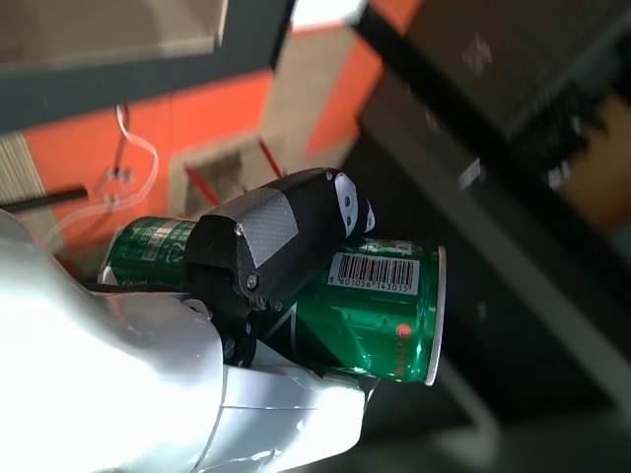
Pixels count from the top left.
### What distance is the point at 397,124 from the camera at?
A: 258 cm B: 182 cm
A

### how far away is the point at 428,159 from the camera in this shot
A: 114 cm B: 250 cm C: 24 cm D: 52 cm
B

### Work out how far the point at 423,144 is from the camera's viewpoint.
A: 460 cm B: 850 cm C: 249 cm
C

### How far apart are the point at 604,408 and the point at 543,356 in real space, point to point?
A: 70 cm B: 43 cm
B

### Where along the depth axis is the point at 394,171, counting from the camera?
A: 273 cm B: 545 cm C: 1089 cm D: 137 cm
A

